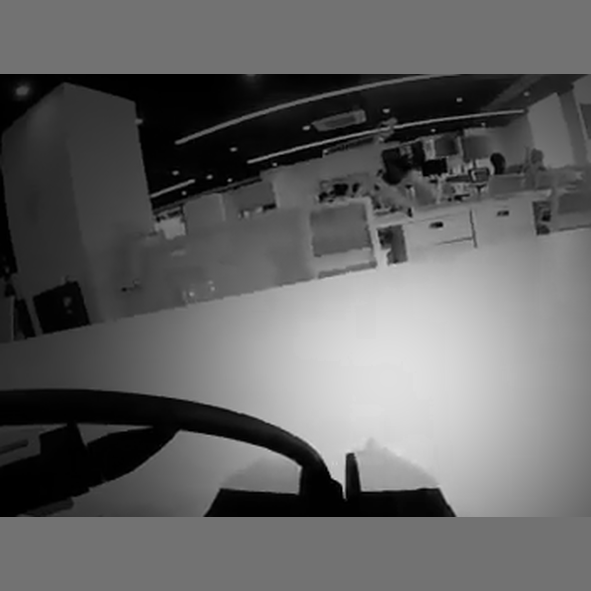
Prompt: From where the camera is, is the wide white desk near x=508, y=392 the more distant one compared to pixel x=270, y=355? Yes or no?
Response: No.

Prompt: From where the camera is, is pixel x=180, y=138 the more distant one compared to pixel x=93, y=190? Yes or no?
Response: Yes.

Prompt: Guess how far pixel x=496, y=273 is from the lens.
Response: Roughly 17.2 inches.

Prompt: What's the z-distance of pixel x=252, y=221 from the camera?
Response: Roughly 30.6 inches.

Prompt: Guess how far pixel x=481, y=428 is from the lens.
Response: Roughly 6.5 inches.

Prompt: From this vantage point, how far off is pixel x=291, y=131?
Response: Roughly 192.5 inches.

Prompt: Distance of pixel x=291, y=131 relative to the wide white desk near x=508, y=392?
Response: Roughly 209.7 inches.

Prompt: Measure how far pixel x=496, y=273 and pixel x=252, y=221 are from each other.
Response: Roughly 20.6 inches.

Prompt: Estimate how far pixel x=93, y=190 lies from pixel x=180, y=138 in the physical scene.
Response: Roughly 113.0 inches.

